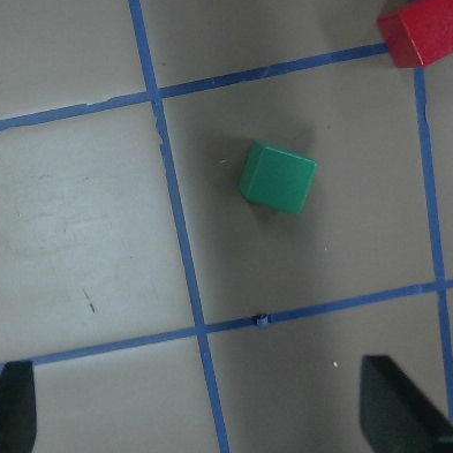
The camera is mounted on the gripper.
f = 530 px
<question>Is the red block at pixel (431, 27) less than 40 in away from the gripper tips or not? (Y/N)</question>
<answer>Y.</answer>
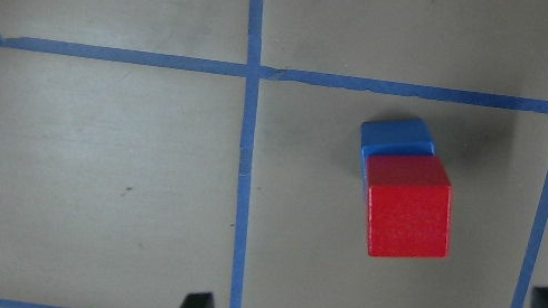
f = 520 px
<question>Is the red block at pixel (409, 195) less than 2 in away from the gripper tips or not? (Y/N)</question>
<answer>N.</answer>
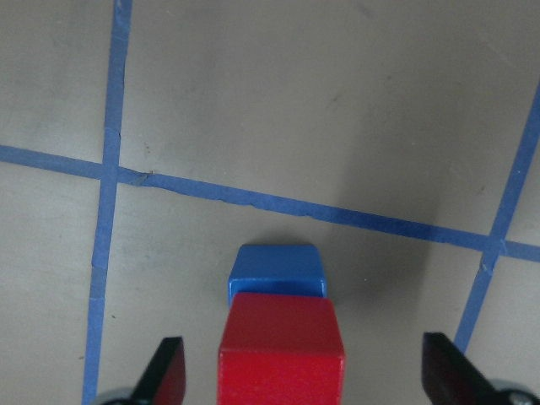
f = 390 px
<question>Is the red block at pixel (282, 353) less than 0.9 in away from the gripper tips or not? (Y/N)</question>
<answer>Y.</answer>
